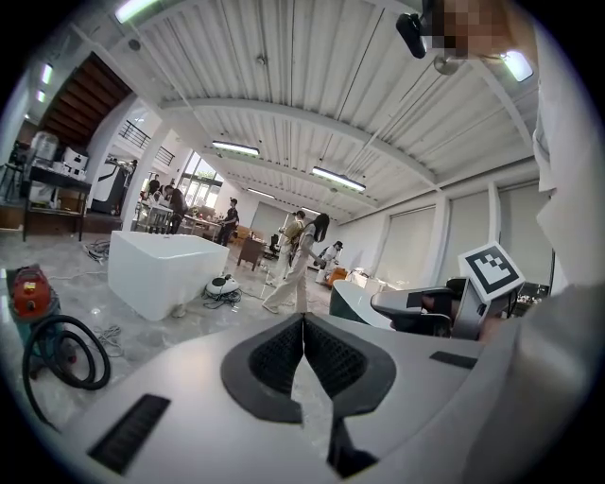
Quick one: depth of the spot at pixel [424, 303]? In metres, please.
0.13
Please tell me whether the spot at pixel [248, 260] or the spot at pixel [299, 194] is farther from the camera.
spot at pixel [299, 194]
What is the distance between the camera and the spot at pixel [324, 138]? In metres, please.
2.19
Is the spot at pixel [347, 135] out past 0.8m from the camera? (yes/no)
yes
